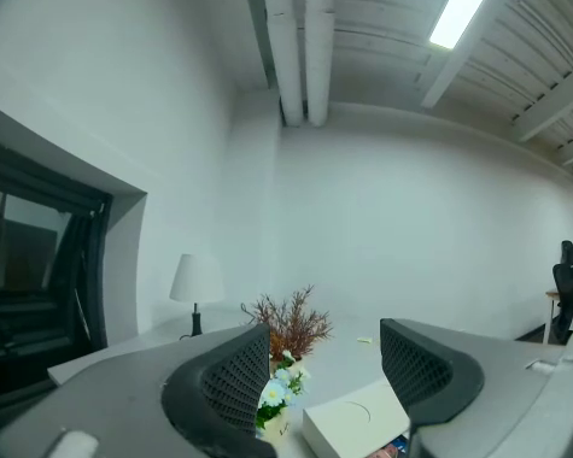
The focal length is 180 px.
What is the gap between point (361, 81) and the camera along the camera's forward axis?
1393 mm

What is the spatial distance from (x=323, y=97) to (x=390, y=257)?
1373 millimetres

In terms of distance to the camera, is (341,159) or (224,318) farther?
(341,159)

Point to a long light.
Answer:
(462, 1)

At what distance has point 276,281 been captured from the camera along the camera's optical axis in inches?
55.44

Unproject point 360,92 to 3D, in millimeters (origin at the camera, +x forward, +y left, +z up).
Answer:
(1381, -650, 1313)

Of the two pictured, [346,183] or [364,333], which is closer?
[364,333]

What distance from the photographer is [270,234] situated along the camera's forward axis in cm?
138.8

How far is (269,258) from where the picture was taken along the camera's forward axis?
1369 millimetres

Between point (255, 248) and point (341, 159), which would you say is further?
point (341, 159)

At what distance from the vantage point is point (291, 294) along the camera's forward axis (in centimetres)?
137.7

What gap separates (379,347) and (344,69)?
2152mm

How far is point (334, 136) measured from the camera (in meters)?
1.465

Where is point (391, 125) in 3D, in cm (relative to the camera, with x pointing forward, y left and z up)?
(138.2, -95.2, 98.4)

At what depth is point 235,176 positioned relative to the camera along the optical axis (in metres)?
1.340

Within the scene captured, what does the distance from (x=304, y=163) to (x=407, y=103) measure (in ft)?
3.950

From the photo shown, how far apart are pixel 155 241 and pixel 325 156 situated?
1340mm

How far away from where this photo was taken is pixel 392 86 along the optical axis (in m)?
1.335
